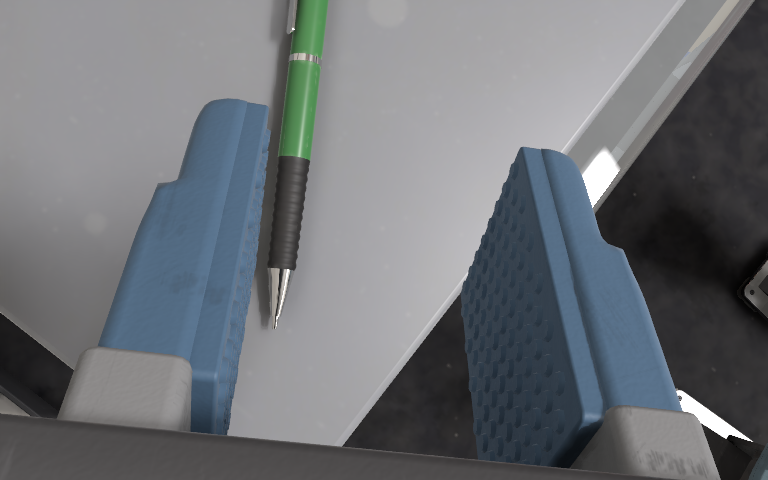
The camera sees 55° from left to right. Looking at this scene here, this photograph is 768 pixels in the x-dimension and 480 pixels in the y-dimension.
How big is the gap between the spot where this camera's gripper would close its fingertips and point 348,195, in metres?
0.101

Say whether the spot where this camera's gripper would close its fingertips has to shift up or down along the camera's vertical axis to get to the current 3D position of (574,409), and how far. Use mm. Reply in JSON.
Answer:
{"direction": "down", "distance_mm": 26}

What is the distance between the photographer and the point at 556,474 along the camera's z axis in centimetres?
7.0

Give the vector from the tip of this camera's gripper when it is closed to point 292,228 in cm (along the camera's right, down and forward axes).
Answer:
(-2.6, 0.2, 8.8)

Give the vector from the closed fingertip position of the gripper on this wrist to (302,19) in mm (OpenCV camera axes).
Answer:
(-24, -62, 94)

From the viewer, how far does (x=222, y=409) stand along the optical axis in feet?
0.285

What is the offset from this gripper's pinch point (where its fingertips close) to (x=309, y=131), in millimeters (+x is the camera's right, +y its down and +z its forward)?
(-21, -28, 92)

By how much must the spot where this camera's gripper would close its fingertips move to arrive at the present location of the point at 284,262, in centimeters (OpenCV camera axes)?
(-2.8, 1.2, 8.6)

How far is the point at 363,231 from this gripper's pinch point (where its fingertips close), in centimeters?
10.0

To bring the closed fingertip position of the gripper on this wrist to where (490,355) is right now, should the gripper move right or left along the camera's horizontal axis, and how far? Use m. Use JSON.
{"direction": "right", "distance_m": 0.019}

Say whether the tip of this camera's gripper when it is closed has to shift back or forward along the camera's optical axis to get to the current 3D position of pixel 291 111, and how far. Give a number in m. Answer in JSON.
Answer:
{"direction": "forward", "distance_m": 0.091}

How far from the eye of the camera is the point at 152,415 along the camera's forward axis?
7.2cm

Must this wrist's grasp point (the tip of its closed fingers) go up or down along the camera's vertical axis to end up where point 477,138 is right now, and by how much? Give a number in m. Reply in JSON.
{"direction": "up", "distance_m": 0.028}

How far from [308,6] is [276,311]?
0.094m

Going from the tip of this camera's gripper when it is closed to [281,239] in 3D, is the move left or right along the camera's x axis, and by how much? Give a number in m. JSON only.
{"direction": "left", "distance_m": 0.029}

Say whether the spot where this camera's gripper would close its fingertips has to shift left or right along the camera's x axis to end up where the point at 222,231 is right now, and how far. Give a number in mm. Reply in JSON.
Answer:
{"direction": "left", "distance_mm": 19}

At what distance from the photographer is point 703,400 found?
1.182 m

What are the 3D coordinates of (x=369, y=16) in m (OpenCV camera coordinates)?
(-0.005, -0.073, 0.238)
